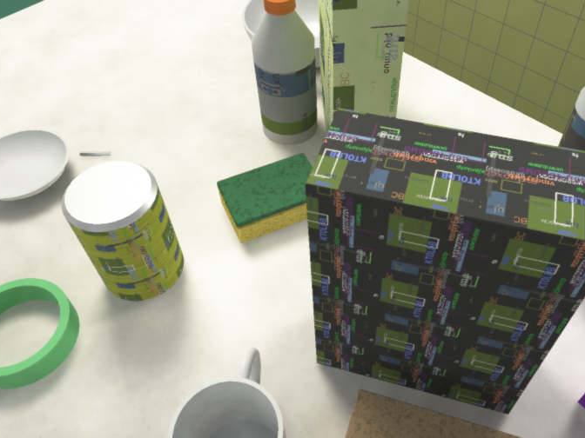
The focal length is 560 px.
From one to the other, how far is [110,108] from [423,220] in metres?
0.51

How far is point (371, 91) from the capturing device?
0.50 meters

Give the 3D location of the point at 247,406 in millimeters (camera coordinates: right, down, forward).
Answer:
(-32, 136, 410)

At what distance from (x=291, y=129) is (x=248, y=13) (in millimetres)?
201

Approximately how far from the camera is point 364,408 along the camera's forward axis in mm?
382

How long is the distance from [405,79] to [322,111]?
118 mm

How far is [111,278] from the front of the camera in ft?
1.59

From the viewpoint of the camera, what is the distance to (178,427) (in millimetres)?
370

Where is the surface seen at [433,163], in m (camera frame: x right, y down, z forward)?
(0.076, -0.030, 0.299)

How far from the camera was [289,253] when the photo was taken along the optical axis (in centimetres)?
53.7

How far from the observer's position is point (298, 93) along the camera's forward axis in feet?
1.89

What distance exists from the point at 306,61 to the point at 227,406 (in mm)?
331

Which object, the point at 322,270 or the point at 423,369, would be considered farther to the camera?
the point at 423,369

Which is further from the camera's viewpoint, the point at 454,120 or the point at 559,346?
the point at 454,120

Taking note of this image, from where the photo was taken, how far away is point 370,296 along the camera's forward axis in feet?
1.18

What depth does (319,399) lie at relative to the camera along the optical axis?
0.45m

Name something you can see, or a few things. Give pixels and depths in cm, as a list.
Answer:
- mug [231,407]: 41.2 cm
- can [124,229]: 43.5 cm
- bottle [285,74]: 55.6 cm

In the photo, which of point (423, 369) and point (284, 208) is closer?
point (423, 369)
